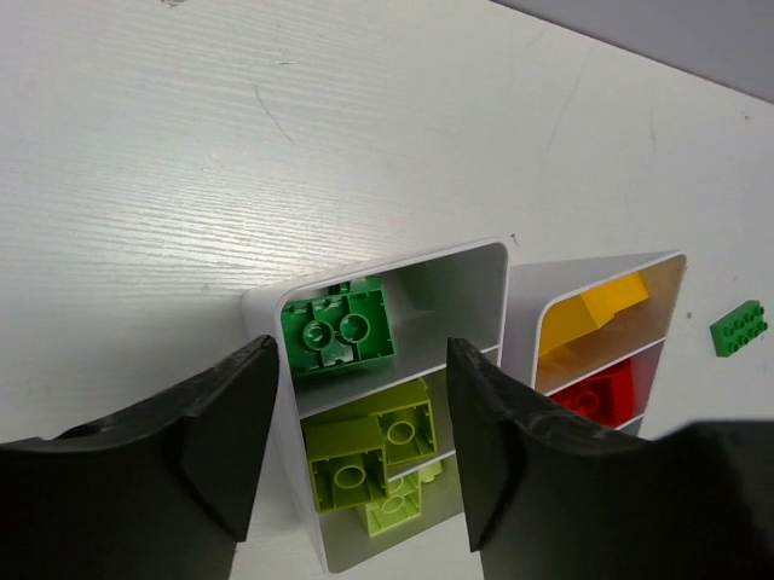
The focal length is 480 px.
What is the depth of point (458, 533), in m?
0.34
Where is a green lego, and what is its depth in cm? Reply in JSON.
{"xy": [743, 323], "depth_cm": 43.9}
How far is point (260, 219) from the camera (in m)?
0.28
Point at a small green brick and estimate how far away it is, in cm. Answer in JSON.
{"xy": [396, 510], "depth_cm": 25.5}
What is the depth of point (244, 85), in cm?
27.5
